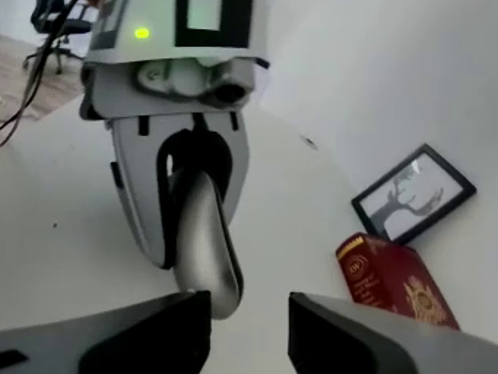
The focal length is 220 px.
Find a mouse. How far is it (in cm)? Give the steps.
Location: (200, 230)
Edge pixels: (176, 255), (231, 240)
Span in pixels = √((231 - 176)² + (255 - 240)²) = 57 px
True span ≈ 3.6 cm
Distance = focal length · true span / span in pixels = 220 · 3.6 / 57 = 13.9 cm
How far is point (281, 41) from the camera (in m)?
1.996
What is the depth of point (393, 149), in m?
0.464
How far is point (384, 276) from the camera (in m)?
0.223
